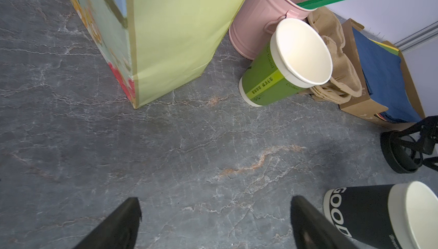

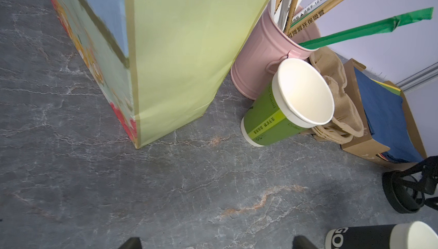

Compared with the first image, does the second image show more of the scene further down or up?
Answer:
up
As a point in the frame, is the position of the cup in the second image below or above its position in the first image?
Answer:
below
